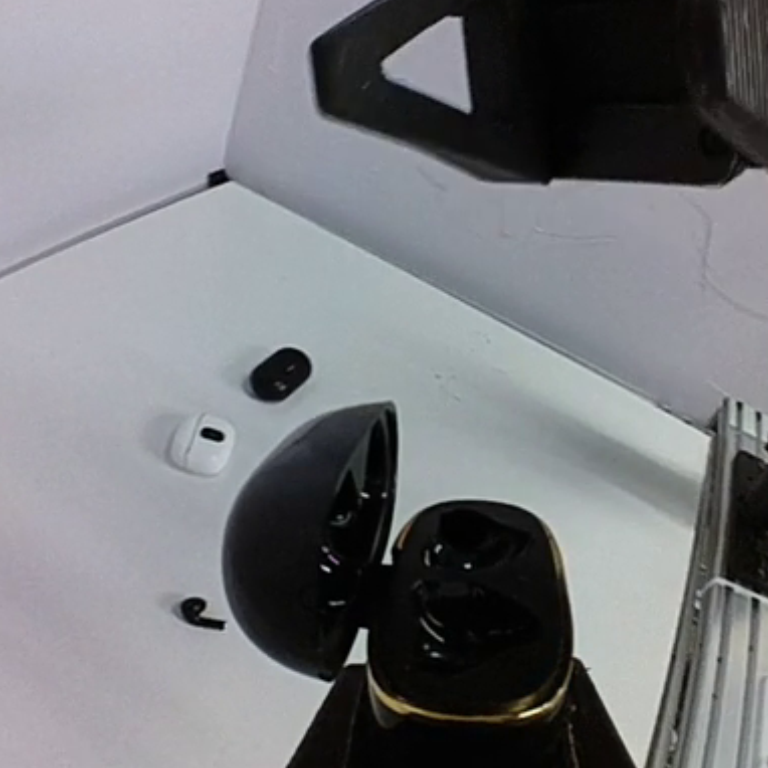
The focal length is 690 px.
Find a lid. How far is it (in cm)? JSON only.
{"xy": [304, 545], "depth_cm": 7.9}
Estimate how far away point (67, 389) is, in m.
0.504
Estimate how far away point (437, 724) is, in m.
0.066
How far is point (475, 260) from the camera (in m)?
0.842
